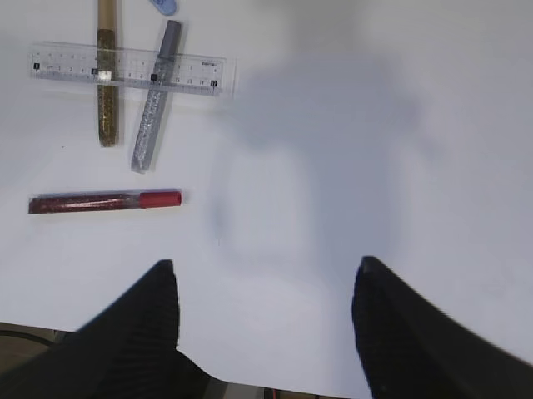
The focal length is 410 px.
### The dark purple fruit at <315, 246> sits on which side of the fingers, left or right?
not in frame

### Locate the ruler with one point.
<126, 68>

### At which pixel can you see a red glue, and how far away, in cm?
<104, 202>, 35cm

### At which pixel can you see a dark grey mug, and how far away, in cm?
dark grey mug not found

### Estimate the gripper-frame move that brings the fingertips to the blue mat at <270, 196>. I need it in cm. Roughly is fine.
no blue mat visible

